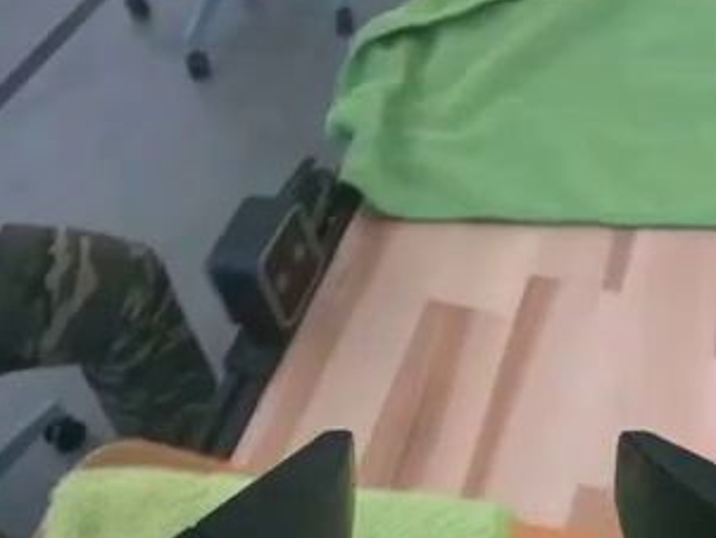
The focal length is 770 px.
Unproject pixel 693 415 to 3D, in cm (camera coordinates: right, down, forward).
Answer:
(13.8, 6.0, 30.5)

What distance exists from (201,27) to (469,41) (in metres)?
1.68

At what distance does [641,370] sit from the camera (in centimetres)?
32.2

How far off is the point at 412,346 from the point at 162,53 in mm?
1871

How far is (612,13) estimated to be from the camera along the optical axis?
49.2 cm

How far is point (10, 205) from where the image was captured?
1744 mm

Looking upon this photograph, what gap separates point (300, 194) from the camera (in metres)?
0.37

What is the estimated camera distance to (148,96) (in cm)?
193.5

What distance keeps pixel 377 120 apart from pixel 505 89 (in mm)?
80

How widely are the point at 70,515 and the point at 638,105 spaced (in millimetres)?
355

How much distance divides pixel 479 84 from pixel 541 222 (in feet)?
0.38

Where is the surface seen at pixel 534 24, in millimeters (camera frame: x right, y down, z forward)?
(112, -154, 494)

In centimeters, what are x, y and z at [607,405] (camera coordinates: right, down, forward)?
(10.5, 5.7, 31.4)

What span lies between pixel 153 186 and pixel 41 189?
0.26 meters

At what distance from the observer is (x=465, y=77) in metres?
0.47

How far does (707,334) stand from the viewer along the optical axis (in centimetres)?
32.9

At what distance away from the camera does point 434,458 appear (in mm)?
311

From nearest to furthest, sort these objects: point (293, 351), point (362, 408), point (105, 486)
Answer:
point (105, 486) < point (362, 408) < point (293, 351)

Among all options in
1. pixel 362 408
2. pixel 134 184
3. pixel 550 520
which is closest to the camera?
pixel 550 520

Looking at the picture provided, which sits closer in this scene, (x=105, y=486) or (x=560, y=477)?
(x=105, y=486)

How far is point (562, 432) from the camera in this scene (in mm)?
310

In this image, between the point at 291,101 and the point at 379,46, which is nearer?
the point at 379,46

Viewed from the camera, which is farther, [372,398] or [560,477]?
[372,398]
